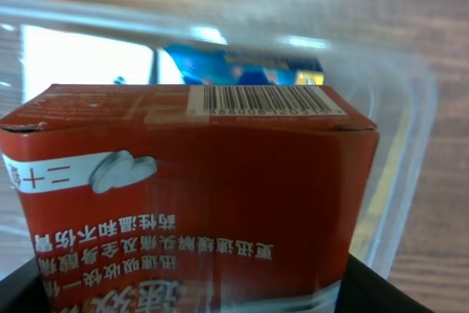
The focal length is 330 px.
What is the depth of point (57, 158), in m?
0.057
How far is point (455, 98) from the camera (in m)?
0.199
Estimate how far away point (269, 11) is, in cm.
20.8
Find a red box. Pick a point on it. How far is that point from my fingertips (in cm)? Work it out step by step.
Where the fingertips would meet: pixel (191, 249), depth ≈ 9.5 cm
Red box: pixel (189, 184), depth ≈ 6.1 cm
Ahead = object depth - fingertip depth = 6.1 - 9.5 = -3.4 cm
Right of the fingertips ≈ 0.0 cm
Down from the fingertips ≈ -2.4 cm
Distance = √(ahead² + right² + down²) = √((-3.4)² + 0.0² + (-2.4)²) = 4.2 cm
